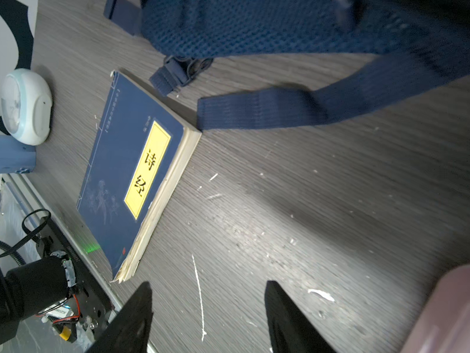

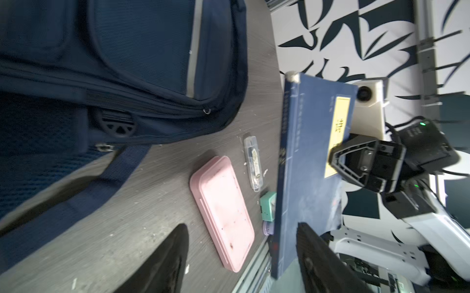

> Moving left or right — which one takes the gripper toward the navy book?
Right.
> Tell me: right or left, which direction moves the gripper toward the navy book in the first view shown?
Left.
